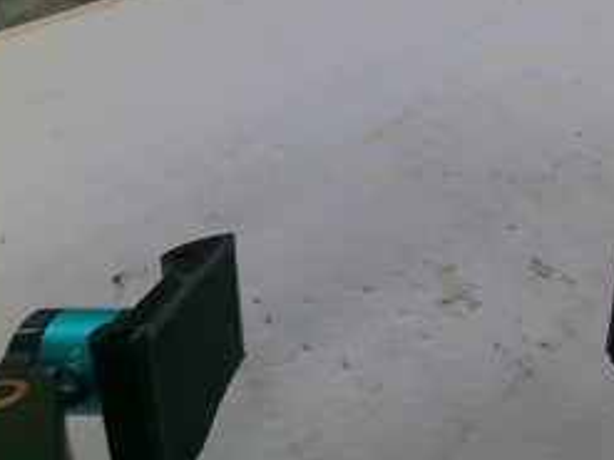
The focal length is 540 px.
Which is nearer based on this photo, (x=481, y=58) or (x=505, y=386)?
(x=505, y=386)

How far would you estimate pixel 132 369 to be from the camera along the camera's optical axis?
0.07 metres

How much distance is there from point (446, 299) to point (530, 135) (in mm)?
104

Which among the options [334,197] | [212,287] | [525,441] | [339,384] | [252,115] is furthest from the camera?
[252,115]

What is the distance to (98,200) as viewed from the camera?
23.5 cm

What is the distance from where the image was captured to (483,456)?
0.13 m

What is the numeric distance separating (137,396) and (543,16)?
0.34 m

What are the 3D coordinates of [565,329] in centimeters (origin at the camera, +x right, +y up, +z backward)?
(8.0, -3.1, -15.8)

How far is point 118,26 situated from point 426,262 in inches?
11.24

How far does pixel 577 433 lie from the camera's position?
13.4 centimetres

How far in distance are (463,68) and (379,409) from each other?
0.20 m

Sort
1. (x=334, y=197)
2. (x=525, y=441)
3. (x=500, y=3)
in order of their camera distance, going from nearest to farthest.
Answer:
(x=525, y=441) < (x=334, y=197) < (x=500, y=3)

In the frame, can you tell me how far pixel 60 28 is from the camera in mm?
375

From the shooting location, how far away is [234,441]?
0.486ft

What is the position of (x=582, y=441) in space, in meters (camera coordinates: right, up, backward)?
(0.073, -0.056, -0.133)

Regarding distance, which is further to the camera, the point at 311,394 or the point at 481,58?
the point at 481,58

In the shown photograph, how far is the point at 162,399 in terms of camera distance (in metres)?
0.07

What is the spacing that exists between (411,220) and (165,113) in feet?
0.48

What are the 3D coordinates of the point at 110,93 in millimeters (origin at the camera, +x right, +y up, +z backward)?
(-103, 73, -304)

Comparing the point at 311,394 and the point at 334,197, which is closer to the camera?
the point at 311,394

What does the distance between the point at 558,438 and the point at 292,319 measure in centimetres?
8.6

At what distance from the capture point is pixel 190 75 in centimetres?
30.9

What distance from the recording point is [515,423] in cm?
13.9
